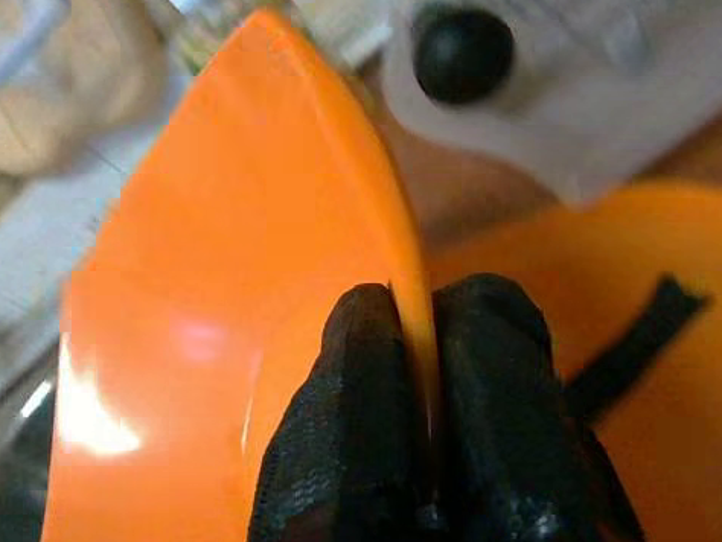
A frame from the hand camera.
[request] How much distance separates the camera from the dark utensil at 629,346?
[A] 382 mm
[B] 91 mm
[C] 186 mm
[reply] [C]
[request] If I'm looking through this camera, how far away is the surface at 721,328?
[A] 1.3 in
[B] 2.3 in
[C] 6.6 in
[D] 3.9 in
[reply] [C]
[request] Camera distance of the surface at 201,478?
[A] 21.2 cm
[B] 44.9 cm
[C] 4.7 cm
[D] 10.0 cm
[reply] [A]
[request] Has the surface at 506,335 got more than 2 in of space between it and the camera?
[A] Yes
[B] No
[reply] [A]
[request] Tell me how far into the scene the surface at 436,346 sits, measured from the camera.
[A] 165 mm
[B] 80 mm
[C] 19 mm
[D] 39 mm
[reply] [B]
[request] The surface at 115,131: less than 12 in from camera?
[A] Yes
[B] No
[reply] [B]
